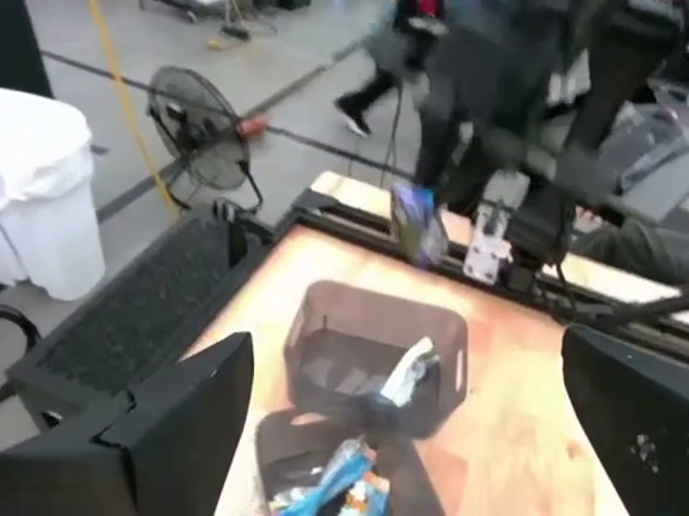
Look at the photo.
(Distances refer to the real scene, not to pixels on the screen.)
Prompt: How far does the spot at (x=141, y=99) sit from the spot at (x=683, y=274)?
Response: 9.9 ft.

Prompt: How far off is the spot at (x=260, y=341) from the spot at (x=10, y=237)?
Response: 4.3 ft.

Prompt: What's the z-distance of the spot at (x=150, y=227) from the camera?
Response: 6.8 ft.

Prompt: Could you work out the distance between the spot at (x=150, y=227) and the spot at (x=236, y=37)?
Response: 8.7 ft.

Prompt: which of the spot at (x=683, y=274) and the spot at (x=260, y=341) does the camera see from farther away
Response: The spot at (x=683, y=274).

